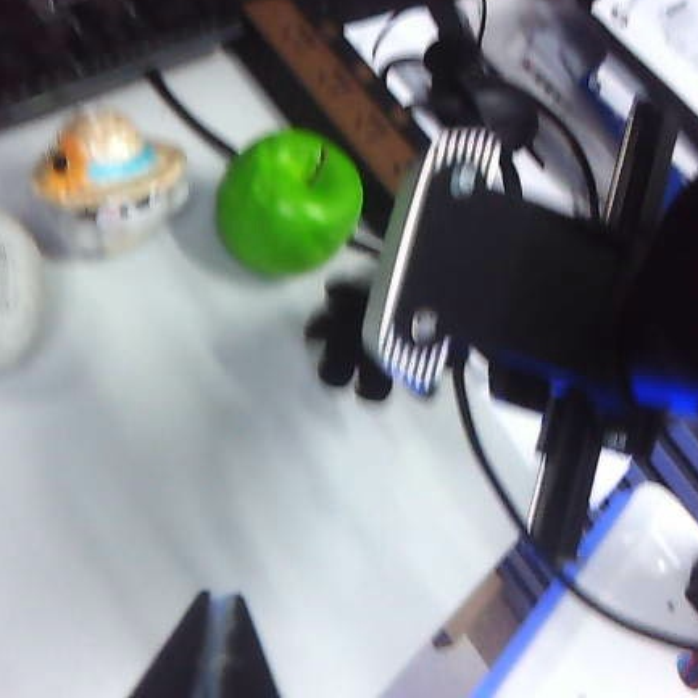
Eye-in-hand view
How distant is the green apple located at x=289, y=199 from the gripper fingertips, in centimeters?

approx. 29.8 cm

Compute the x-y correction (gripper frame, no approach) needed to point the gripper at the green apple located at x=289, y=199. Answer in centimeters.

0.6 cm right, then 5.1 cm down

